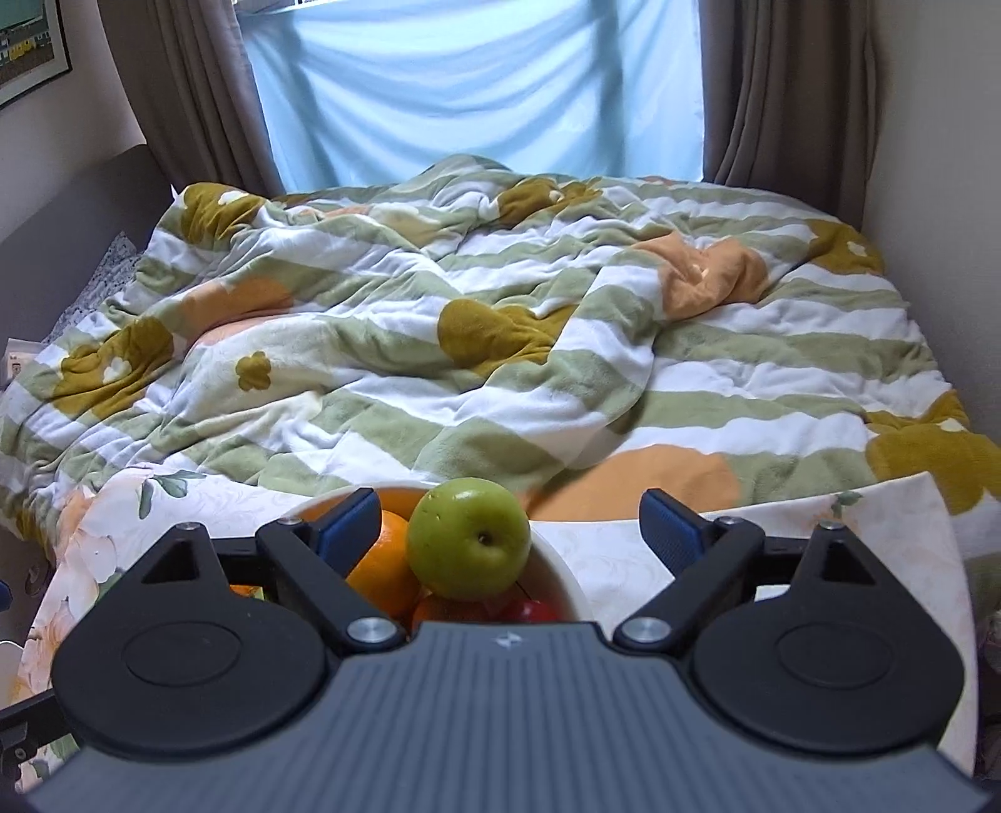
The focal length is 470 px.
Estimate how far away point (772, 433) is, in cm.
42.6
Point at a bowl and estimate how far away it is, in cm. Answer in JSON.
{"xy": [547, 580], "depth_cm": 19.0}
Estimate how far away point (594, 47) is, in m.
0.97
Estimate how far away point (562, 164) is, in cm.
121.7
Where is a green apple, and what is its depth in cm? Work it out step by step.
Location: (467, 535)
Endpoints: (406, 539), (530, 539)
Size in the image = 530 − 406 = 124 px
Actual size ≈ 4.9 cm
Distance from the camera = focal length × actual size / size in the image = 470 × 4.9 / 124 = 18.6 cm
